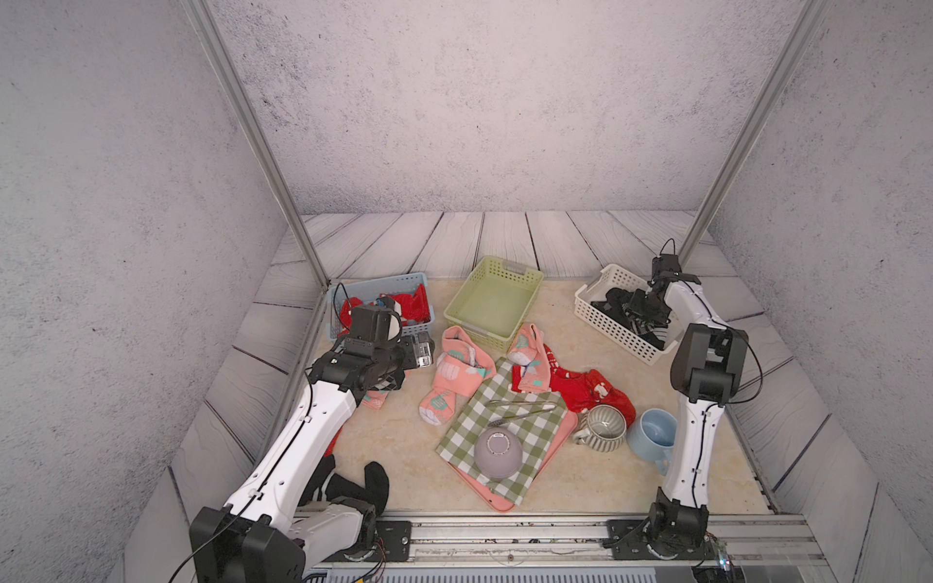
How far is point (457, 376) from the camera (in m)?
0.939
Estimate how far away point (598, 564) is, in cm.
72.6
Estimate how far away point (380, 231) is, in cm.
112.8
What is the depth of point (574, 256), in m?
1.207
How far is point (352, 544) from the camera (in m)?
0.632
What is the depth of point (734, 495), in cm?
81.0
